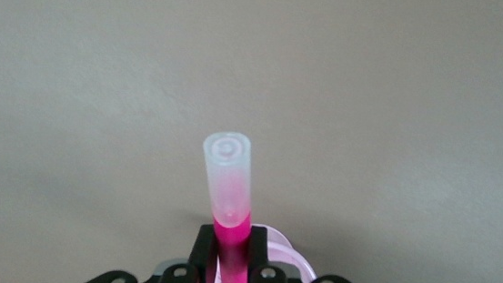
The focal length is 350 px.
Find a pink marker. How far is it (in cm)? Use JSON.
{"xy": [226, 150], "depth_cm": 11.6}
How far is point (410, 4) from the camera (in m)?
0.397
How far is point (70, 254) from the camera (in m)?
0.350
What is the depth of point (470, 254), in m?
0.371
